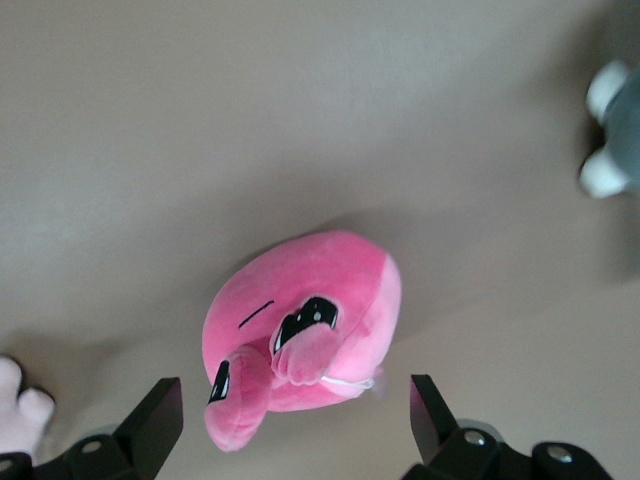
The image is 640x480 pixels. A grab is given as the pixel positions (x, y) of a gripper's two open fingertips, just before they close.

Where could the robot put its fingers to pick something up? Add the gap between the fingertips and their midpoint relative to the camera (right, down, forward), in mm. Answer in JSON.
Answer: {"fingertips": [[187, 363], [296, 418]], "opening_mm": 80, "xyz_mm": [-52, 97, 250]}

